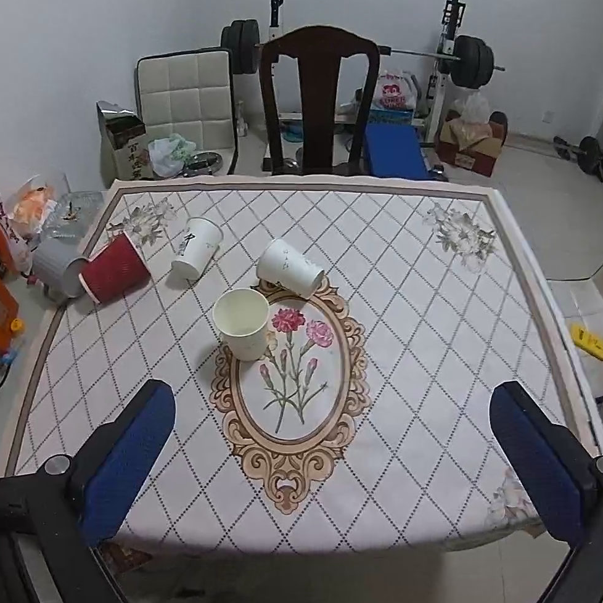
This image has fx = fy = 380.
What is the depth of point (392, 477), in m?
0.414
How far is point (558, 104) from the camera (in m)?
2.315
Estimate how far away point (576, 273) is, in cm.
169.5
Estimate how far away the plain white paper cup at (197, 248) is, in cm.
61.8
